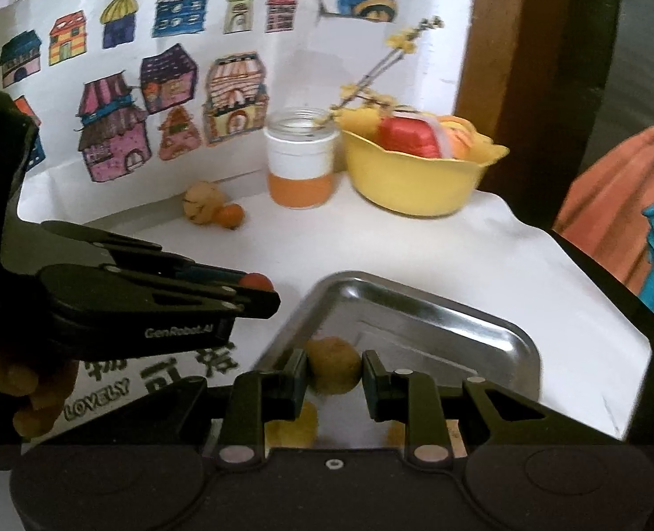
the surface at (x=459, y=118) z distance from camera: 15.7in
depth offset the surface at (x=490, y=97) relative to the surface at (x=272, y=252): 2.3in
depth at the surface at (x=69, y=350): 3.3in
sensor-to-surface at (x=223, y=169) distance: 14.9in
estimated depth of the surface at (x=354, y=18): 13.6in
